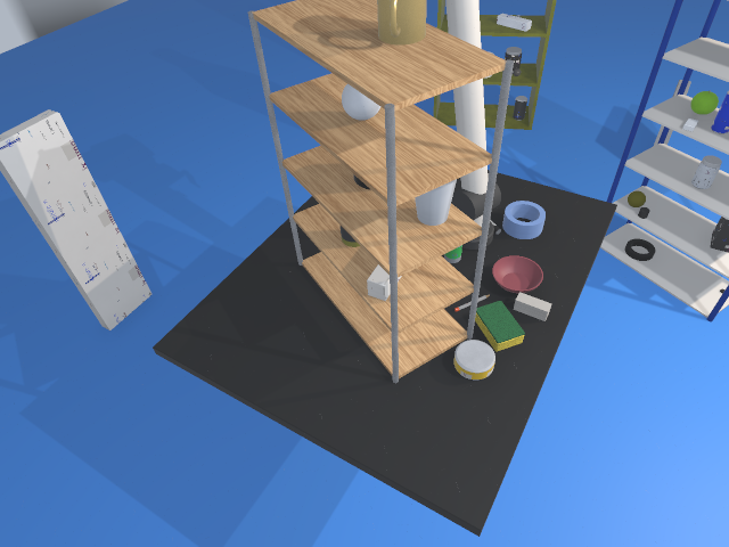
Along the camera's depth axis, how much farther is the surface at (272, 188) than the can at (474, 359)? 161.6 cm
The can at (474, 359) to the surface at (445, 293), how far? 16.0 cm
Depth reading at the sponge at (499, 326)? 115.1 cm
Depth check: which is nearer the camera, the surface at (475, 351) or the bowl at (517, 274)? the surface at (475, 351)
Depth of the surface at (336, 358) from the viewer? 115.8 cm
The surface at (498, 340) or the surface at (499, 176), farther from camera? the surface at (499, 176)
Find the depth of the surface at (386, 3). 76.0 cm
